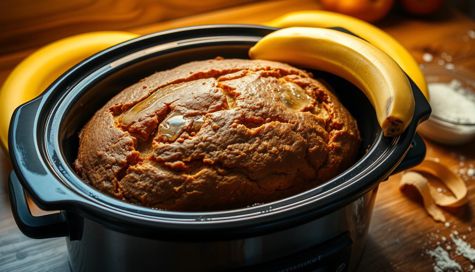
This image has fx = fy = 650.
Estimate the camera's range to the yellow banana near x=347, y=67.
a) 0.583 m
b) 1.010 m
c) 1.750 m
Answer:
a)
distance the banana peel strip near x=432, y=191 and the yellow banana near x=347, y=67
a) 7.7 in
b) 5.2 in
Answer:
a)
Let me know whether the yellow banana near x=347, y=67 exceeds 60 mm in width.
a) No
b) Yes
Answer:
a)
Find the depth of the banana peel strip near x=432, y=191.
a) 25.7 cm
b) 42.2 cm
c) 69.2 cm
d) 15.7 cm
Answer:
c)
